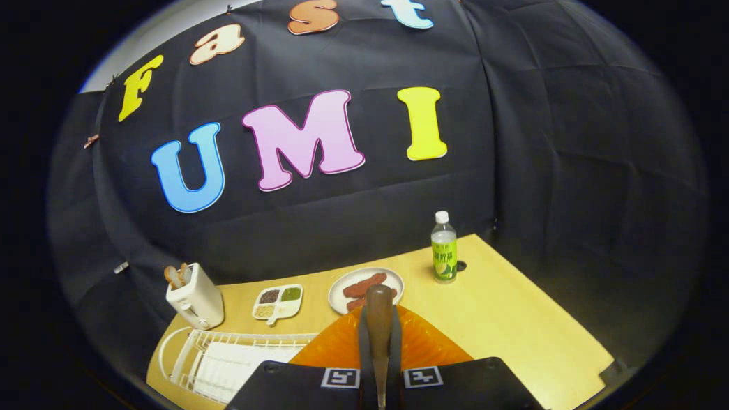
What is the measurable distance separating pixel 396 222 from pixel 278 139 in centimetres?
50.5

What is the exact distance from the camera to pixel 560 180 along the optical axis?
579 mm

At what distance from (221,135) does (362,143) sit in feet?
1.538

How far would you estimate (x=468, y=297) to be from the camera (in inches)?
17.34

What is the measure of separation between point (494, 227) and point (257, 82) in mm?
1158

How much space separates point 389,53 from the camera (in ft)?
2.101

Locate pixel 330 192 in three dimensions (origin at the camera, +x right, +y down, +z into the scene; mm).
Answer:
(-110, -45, 725)

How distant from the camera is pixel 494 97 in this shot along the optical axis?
730 mm

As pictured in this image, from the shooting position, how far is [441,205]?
81.8cm

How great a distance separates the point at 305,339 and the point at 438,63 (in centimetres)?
107.5

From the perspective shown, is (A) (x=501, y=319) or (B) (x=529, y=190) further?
(B) (x=529, y=190)

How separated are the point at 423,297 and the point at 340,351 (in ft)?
1.523

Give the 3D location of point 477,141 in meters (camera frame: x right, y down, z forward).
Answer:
(0.437, -0.294, 0.788)

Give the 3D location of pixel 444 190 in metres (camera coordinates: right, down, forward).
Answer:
(0.292, -0.063, 0.808)

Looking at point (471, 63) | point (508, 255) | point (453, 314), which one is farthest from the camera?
point (508, 255)

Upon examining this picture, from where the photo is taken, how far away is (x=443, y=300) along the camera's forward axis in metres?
0.455

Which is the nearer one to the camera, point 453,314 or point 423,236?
point 453,314

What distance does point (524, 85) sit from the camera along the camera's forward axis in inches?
22.93

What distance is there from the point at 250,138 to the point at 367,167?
0.395 metres

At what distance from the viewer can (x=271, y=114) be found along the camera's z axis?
624 mm

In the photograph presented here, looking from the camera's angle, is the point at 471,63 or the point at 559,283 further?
the point at 471,63

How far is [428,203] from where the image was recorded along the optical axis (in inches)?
31.66

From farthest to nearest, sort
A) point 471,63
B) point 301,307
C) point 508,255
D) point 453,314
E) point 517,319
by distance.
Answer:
point 508,255, point 471,63, point 301,307, point 453,314, point 517,319
